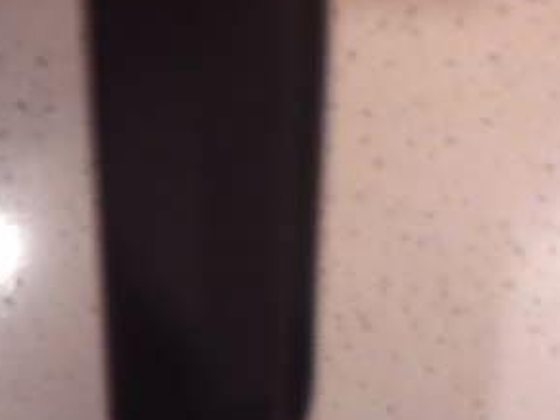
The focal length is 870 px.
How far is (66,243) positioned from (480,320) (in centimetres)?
6.5

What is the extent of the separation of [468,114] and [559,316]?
3.7 centimetres

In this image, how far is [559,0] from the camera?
116mm

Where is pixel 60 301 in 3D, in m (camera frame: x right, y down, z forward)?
(-0.034, 0.014, 0.136)

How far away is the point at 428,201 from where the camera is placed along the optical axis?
12.8cm

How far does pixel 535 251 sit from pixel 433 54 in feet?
0.113

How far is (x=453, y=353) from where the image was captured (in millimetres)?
139

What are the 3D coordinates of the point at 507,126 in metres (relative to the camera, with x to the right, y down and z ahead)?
(0.032, -0.012, 0.123)

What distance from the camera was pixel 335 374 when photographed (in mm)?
141

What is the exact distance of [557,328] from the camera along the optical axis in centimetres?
13.7

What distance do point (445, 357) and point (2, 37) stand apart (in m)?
0.082

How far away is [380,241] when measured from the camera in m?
0.131

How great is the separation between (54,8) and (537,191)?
0.239ft

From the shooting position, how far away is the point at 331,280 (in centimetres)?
13.4

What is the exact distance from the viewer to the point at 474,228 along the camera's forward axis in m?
0.130

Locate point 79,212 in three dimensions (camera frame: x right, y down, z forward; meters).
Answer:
(-0.030, 0.000, 0.129)

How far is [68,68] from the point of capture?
4.73 inches
